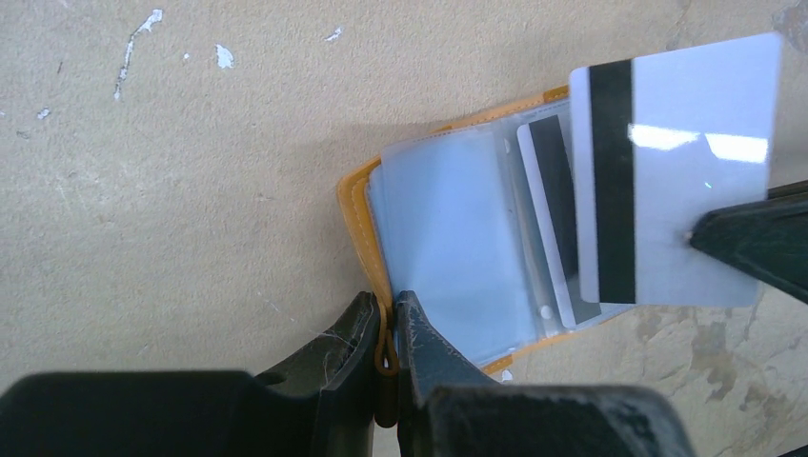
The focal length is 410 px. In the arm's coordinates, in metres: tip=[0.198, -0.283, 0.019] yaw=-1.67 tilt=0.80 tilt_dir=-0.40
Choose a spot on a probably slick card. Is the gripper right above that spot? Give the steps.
Probably slick card: at (675, 109)
Spot straight below the gripper: (383, 296)
Offset right in the picture ≈ 0.076 m
Offset up in the picture ≈ 0.065 m
Picture right, in the arm's axes = (cos(yaw), sin(yaw)) = (cos(-1.67), sin(-1.67)) = (-0.099, -0.995)
Picture up, in the arm's axes = (-sin(yaw), cos(yaw)) = (0.995, -0.099)
Move = offset right · picture right + offset up · picture up = 0.076 · (-0.099, -0.995) + 0.065 · (0.995, -0.099) = (0.057, -0.082) m
Target = tip + move = (0.198, -0.283) + (0.057, -0.082) = (0.255, -0.365) m
Distance to move = √(0.057² + (-0.082)²) = 0.100 m
Lined up (within 0.02 m)? 0.100 ≥ 0.02, so no
